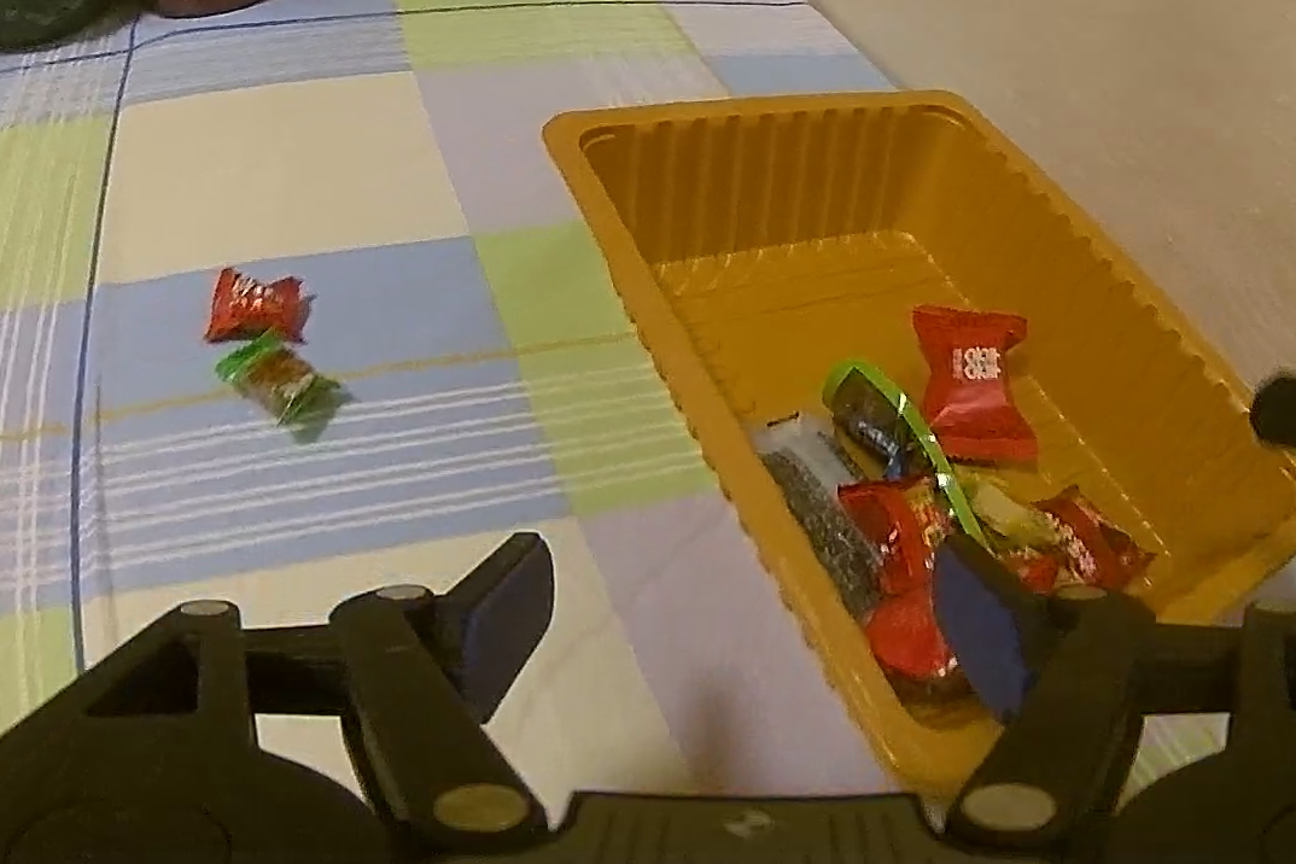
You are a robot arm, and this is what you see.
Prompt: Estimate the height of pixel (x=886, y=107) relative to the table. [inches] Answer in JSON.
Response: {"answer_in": 2.5}

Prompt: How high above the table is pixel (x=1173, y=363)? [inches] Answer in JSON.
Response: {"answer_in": 2.1}

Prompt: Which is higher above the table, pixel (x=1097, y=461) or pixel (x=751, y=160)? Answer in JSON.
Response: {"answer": "pixel (x=751, y=160)"}

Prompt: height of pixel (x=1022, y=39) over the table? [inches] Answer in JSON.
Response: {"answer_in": 3.1}

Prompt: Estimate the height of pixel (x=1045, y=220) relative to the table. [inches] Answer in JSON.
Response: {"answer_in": 2.1}

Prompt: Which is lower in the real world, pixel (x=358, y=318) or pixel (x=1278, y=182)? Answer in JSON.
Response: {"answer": "pixel (x=358, y=318)"}

